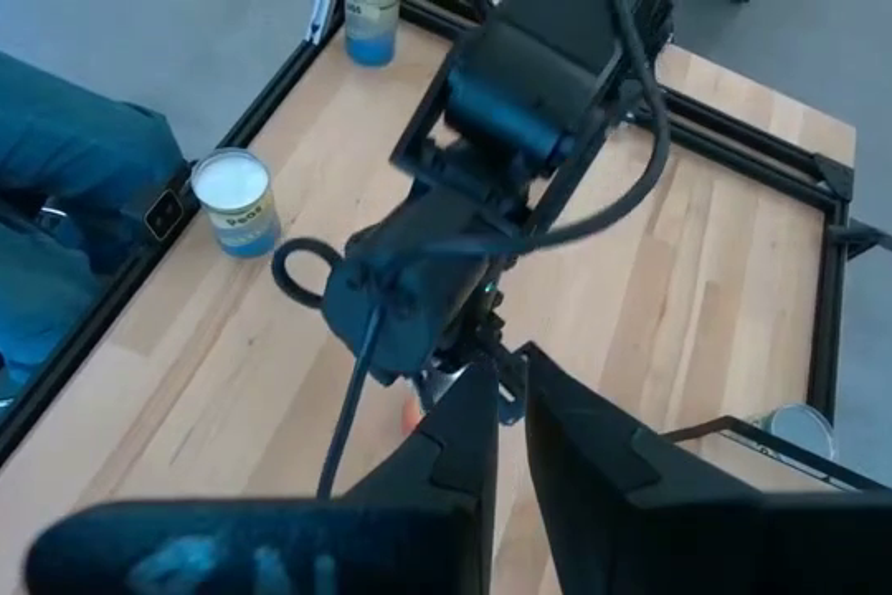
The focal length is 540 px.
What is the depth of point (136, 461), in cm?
47.6
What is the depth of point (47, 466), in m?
0.462
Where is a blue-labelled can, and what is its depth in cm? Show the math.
Position in the image: (230, 176)
Opposite edges: (216, 150), (265, 253)
Apparent span = √((265 − 216)² + (253 − 150)²) = 114 px
Real span ≈ 11.2 cm
Distance = focal length × real span ÷ apparent span = 540 × 11.2 ÷ 114 = 53.1 cm
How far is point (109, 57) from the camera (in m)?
1.585
